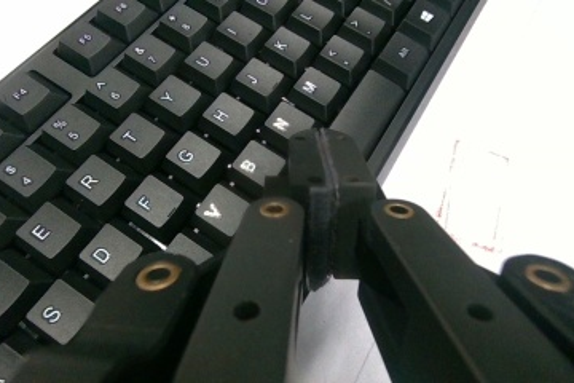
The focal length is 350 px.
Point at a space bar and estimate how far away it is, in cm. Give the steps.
Position in the image: (369, 109)
Edge pixels: (350, 100), (387, 125)
Size in pixels = √((387 - 350)² + (125 - 100)²) = 45 px
Real size ≈ 1.6 cm
Depth = focal length × real size / size in pixels = 350 × 1.6 / 45 = 12.4 cm
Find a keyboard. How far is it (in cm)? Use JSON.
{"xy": [120, 142], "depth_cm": 11.0}
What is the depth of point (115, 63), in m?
0.124
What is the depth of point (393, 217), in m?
0.074
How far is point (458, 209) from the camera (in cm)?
13.4
